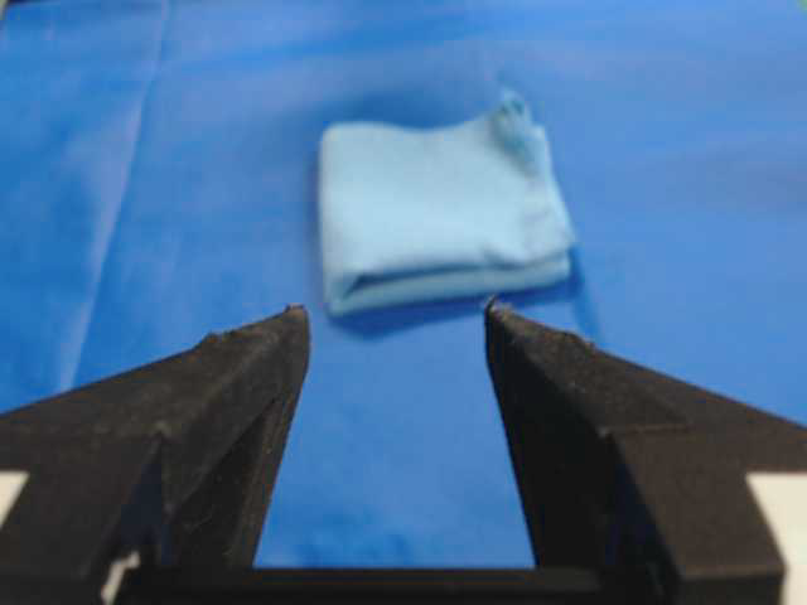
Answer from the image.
[request] Is the towel near x=441, y=213's width bigger than 3 in? (Y/N)
[reply] Y
[request] what depth is the towel near x=441, y=213 at
Reply in plain English.
[reply] Estimated at 18.3 in.
